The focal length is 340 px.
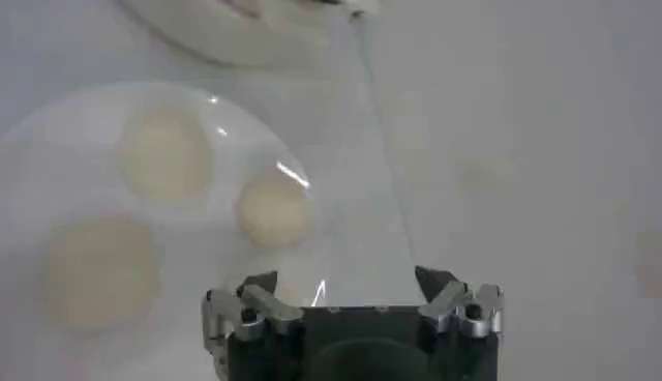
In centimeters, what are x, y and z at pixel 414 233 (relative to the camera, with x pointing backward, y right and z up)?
(-57.1, 13.7, -6.4)

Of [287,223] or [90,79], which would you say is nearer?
[90,79]

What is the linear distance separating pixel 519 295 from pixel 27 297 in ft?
1.742

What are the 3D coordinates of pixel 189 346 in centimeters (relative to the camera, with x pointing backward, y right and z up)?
(-29.3, -12.6, -13.2)

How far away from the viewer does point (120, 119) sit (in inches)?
11.35

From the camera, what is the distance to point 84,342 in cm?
24.3

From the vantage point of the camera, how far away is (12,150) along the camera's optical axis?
23.2cm

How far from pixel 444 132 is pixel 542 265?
0.779ft

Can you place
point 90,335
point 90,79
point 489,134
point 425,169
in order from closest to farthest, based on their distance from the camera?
point 90,335, point 90,79, point 489,134, point 425,169

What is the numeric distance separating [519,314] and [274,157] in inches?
15.58

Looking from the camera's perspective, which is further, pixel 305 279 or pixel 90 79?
pixel 305 279

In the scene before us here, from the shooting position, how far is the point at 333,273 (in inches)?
17.21

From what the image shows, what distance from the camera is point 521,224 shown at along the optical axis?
0.465 meters

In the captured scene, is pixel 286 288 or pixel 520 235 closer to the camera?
pixel 286 288

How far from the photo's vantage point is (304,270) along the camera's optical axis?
39.9 cm

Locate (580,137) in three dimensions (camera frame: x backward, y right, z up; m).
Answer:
(-0.415, 0.308, 0.072)

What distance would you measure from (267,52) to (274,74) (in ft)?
0.095

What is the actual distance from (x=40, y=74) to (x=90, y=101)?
0.048 metres

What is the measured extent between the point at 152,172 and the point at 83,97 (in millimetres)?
78

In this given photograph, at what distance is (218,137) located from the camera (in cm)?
35.4

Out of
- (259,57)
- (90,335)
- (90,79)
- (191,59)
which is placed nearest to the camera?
(90,335)

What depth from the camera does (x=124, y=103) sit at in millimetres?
289

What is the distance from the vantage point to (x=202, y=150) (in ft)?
1.127
